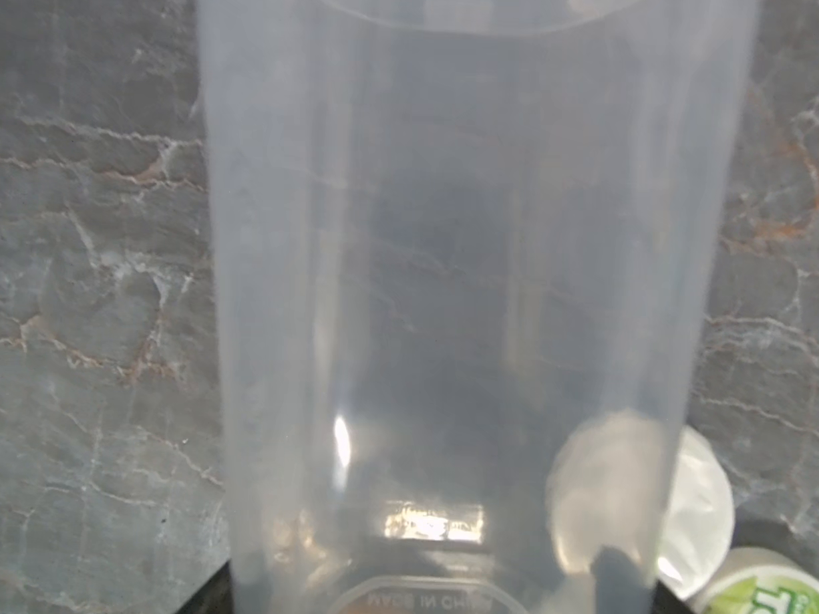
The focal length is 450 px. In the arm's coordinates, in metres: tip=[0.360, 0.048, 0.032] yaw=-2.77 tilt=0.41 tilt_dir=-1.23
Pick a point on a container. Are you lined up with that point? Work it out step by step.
Container: pixel (475, 79)
Going straight down, the gripper lands at: (428, 508)
Gap right in the picture ≈ 0.012 m
Gap up in the picture ≈ 0.106 m
Picture right, in the arm's axes = (cos(yaw), sin(yaw)) = (cos(-2.77), sin(-2.77)) = (-0.932, -0.363)
Picture up, in the arm's axes = (-sin(yaw), cos(yaw)) = (0.363, -0.932)
Move = gap right × picture right + gap up × picture up = 0.012 × (-0.932, -0.363) + 0.106 × (0.363, -0.932) = (0.027, -0.103) m
Goal = tip + move = (0.360, 0.048) + (0.027, -0.103) = (0.387, -0.055) m
Distance to move = √(0.027² + (-0.103)²) = 0.106 m
Lined up (within 0.02 m)? 0.106 ≥ 0.02, so no
